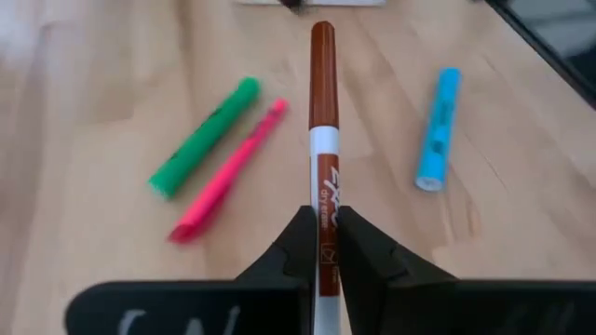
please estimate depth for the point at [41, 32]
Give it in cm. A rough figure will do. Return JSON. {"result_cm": 30}
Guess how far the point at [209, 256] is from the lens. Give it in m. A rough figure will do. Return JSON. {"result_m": 0.19}
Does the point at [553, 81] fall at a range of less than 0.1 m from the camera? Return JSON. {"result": false}
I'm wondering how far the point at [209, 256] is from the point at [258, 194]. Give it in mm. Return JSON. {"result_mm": 52}
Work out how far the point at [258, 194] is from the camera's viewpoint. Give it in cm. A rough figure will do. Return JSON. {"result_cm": 21}
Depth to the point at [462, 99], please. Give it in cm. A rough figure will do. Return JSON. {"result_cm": 26}
